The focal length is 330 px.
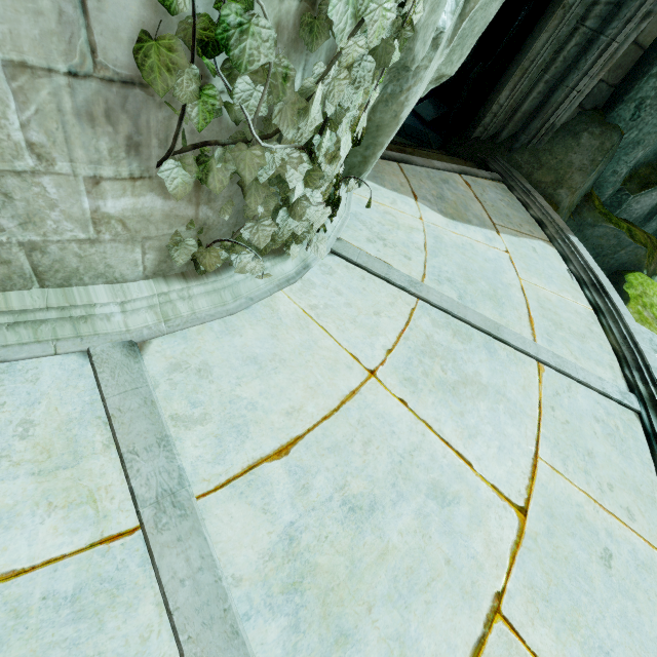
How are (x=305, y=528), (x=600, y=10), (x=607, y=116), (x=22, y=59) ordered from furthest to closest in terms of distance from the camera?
(x=607, y=116) → (x=600, y=10) → (x=305, y=528) → (x=22, y=59)

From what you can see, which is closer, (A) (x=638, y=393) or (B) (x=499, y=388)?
(B) (x=499, y=388)

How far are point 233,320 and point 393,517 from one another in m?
1.64

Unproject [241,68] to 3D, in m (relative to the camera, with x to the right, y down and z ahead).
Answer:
(-0.34, -1.02, 1.29)

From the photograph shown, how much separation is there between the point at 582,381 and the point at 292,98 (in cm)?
378

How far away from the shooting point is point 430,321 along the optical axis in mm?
3145

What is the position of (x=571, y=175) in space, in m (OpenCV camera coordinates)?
(4.64, -2.93, 6.27)

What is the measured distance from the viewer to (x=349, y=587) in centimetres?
168

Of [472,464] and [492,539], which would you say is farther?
[472,464]

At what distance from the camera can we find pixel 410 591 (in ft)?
5.79

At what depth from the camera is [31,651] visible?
1.21 metres

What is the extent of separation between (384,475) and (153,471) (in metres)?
1.33

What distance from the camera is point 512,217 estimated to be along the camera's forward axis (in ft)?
18.2

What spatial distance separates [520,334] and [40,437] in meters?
4.05

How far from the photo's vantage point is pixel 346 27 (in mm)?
1486

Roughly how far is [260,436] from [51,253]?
1.45 m

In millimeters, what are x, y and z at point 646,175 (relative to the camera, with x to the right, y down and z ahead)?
(6449, -3115, 6668)

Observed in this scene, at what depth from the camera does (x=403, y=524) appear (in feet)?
6.43

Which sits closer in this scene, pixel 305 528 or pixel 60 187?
pixel 60 187

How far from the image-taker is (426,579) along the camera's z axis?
1830mm

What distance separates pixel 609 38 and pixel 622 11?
32cm

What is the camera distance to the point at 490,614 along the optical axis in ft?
6.05

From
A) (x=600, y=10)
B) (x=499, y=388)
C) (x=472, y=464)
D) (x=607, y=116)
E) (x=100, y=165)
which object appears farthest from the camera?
(x=607, y=116)
